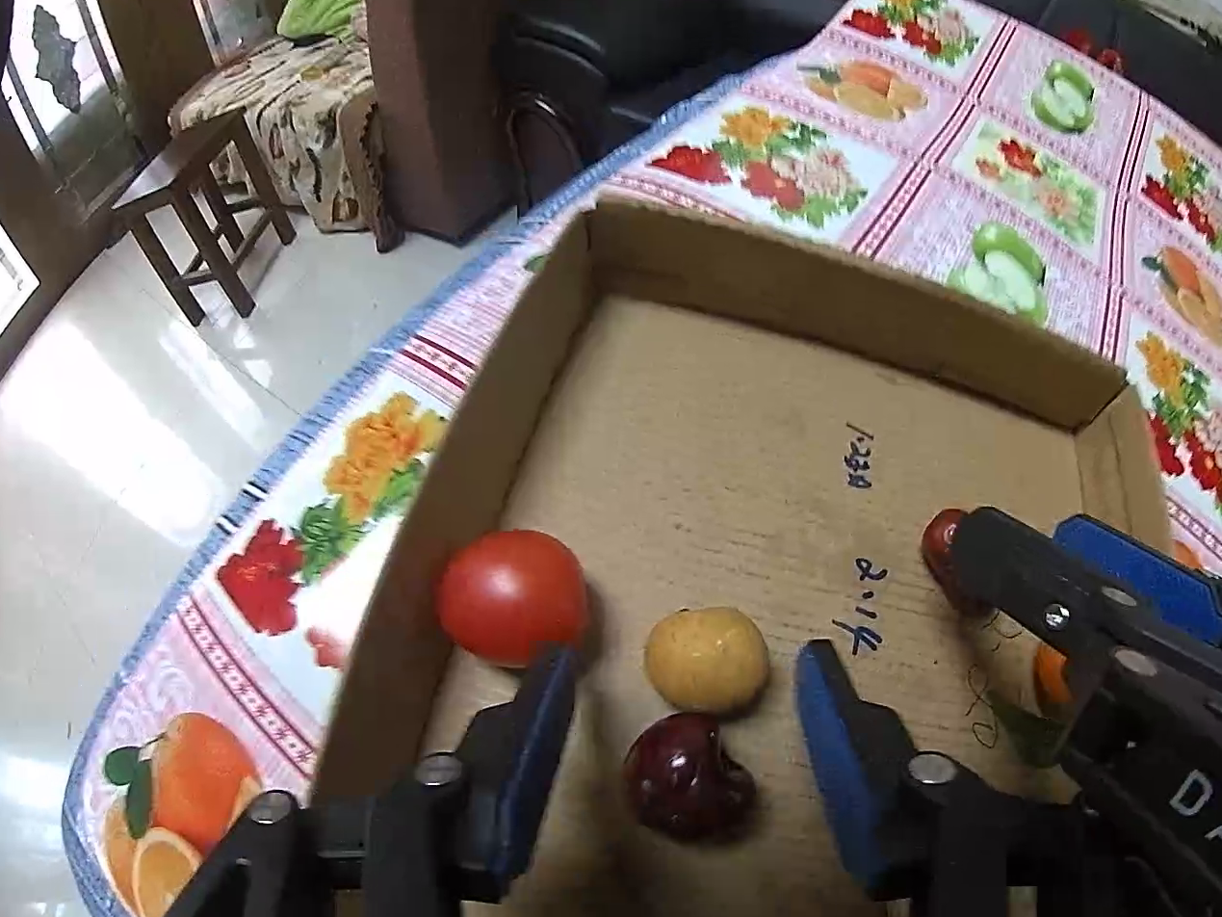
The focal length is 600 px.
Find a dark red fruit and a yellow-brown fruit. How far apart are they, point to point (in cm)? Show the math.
Dark red fruit: pixel (687, 775), depth ≈ 11.4 cm
Yellow-brown fruit: pixel (706, 659), depth ≈ 12.6 cm
Offset in the image plane ≈ 2.3 cm
Depth offset = 12.6 − 11.4 = 1.2 cm
Total distance = √(offset in the image plane² + depth offset²) = √(2.3² + 1.2²) = 2.6 cm
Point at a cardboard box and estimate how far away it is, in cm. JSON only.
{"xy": [791, 303], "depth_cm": 18.9}
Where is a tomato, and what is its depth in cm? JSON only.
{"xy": [511, 597], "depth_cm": 12.2}
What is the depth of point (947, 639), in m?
0.156
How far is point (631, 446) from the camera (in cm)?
17.5
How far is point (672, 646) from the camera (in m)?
0.128
